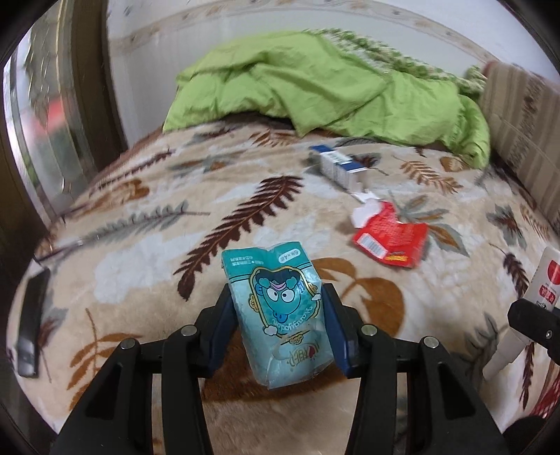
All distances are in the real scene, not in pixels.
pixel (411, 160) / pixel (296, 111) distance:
291 mm
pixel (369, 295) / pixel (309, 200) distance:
151 mm
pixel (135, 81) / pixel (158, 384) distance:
1178 mm
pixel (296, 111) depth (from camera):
450 mm
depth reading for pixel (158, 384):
106 mm
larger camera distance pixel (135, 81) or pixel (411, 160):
Pixel (135, 81)
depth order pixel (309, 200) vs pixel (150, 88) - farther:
Pixel (150, 88)
